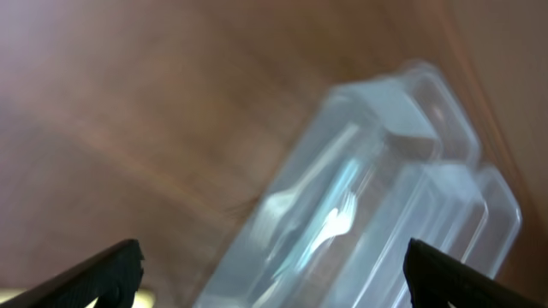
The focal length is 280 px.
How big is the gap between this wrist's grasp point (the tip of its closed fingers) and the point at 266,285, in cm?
22.9

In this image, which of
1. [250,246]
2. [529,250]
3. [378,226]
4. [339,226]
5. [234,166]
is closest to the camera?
[234,166]

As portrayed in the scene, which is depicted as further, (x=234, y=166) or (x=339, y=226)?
(x=339, y=226)

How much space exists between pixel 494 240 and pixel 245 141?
341mm

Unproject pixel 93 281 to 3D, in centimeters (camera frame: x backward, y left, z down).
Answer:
(-7.1, 4.7, 3.3)

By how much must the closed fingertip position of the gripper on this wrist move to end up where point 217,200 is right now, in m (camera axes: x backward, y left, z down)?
(-0.161, 0.053, 0.008)

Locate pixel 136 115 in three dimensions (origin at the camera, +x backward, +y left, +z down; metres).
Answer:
(-0.214, 0.107, -0.031)

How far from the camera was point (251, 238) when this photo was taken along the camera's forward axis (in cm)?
27.9

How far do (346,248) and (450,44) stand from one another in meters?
0.315

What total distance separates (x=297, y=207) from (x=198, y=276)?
119 mm

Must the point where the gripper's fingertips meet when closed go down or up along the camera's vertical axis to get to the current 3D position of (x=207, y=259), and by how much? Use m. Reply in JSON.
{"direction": "down", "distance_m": 0.065}

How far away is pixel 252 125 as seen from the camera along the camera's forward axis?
261 millimetres

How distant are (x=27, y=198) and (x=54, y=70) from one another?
0.090 metres

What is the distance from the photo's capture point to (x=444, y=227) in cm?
39.9

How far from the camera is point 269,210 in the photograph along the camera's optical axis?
0.285 metres

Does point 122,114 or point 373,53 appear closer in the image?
point 122,114

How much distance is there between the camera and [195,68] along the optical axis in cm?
23.0

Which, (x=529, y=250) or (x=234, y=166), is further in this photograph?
(x=529, y=250)

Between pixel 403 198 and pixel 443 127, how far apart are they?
15.3 centimetres

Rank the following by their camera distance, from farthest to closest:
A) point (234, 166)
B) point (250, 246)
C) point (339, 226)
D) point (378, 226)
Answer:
point (378, 226)
point (339, 226)
point (250, 246)
point (234, 166)

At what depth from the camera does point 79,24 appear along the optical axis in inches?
7.45

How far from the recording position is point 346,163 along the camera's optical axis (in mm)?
324

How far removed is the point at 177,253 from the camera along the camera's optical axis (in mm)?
247

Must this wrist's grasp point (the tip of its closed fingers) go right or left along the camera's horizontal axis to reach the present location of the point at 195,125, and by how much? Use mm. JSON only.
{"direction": "left", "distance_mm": 67}

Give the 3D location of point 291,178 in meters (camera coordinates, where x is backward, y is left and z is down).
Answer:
(-0.291, -0.017, 0.024)

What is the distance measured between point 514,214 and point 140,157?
1.373 feet

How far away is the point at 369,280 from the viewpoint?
37.9 cm
